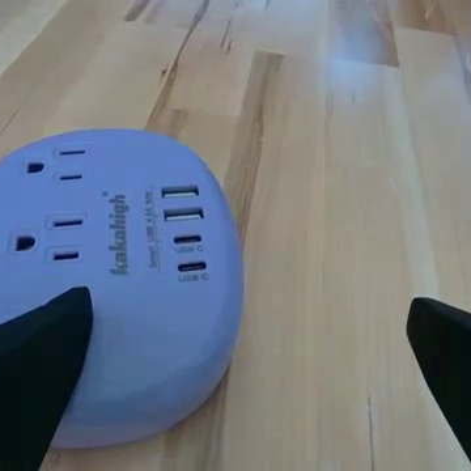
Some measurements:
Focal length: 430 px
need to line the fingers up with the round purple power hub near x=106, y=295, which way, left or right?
Left.
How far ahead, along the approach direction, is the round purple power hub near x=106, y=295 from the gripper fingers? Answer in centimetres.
Roughly 0.7 cm.
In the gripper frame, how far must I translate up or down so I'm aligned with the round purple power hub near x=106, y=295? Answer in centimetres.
Up by 0.2 cm.
